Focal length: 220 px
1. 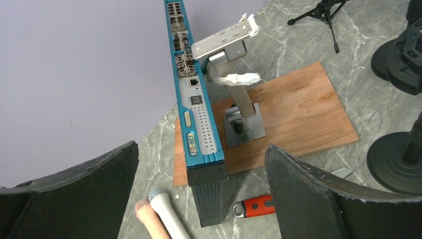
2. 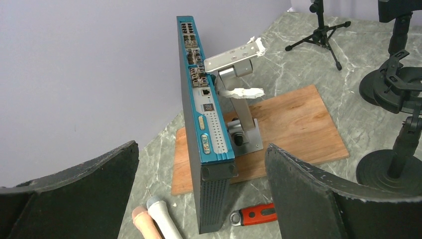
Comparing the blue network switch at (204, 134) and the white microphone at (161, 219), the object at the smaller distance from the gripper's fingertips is the blue network switch.
